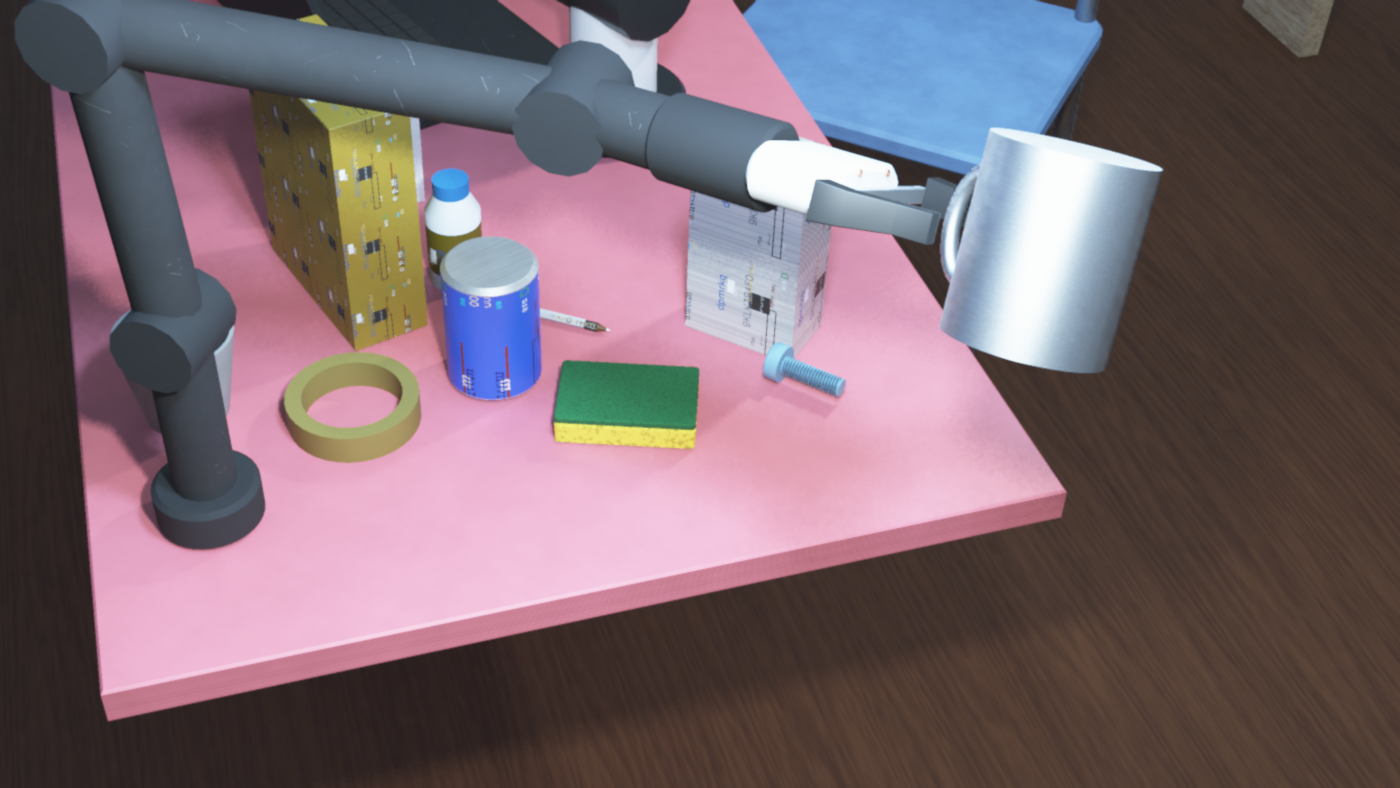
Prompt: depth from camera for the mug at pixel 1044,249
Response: Approximately 87 cm.

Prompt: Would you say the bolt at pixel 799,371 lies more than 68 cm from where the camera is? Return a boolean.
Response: True

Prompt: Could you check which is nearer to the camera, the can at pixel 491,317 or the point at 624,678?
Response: The can at pixel 491,317.

